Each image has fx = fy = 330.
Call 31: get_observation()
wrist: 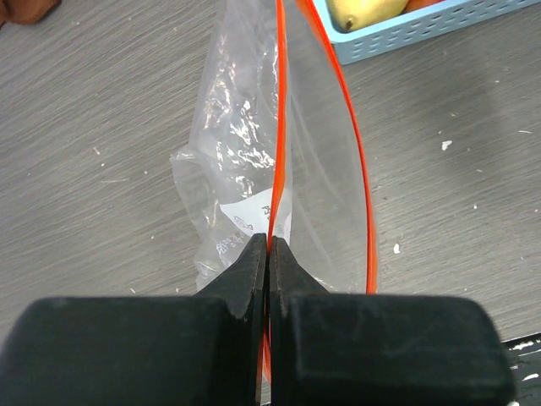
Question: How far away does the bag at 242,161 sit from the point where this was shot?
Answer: about 279 millimetres

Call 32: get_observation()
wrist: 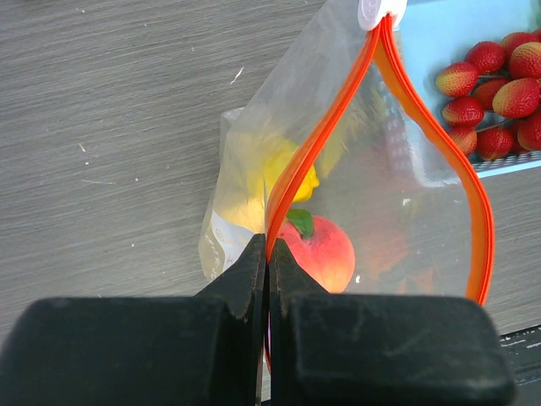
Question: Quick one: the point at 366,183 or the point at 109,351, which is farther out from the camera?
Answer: the point at 366,183

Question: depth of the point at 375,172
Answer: about 384 millimetres

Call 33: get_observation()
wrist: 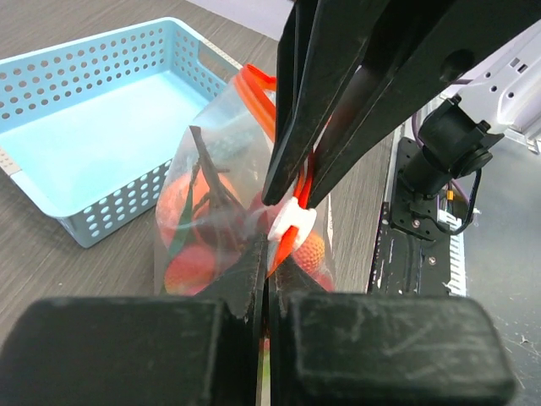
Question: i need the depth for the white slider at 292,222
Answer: about 128 millimetres

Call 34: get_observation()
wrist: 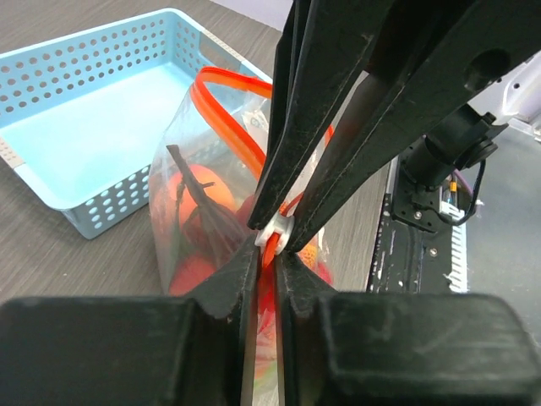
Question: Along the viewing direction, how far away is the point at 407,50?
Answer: about 82 millimetres

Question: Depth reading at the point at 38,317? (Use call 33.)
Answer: about 33 millimetres

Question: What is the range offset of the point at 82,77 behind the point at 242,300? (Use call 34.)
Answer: about 351 millimetres

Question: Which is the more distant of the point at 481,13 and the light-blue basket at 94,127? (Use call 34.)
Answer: the light-blue basket at 94,127

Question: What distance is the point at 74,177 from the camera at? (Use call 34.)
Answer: about 381 millimetres

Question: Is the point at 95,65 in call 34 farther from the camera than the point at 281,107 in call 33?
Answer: yes

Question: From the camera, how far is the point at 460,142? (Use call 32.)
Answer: about 353 millimetres

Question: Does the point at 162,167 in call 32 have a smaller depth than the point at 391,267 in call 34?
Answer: yes

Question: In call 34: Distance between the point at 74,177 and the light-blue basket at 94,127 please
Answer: about 81 millimetres

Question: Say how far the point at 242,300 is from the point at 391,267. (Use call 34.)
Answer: about 382 millimetres

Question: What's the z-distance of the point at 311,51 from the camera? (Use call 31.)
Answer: about 321 millimetres

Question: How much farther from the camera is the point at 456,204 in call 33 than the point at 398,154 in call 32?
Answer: 147 millimetres

